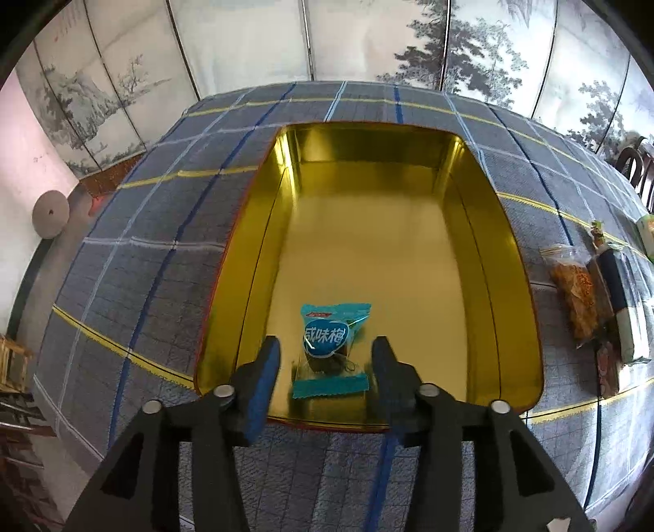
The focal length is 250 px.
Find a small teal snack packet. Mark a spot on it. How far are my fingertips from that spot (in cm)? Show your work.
Where the fingertips would meet: at (325, 343), depth ~ 13.1 cm
Small teal snack packet: at (325, 370), depth ~ 12.9 cm
Ahead = object depth - fingertip depth = 12.9 - 13.1 = -0.2 cm
Right of the fingertips ~ 0.0 cm
Down from the fingertips ~ 1.5 cm
Distance = sqrt(ahead**2 + right**2 + down**2) = sqrt((-0.2)**2 + 0.0**2 + 1.5**2) = 1.5 cm
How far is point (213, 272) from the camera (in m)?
0.186
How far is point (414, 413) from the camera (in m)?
0.069
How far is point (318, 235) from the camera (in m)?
0.197
